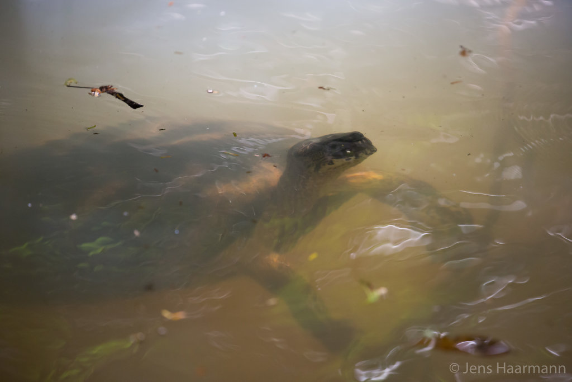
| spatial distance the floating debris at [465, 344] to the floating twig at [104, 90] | 62cm |
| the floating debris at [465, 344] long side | 9cm |
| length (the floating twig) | 13cm |
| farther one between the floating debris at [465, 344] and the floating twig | the floating twig |
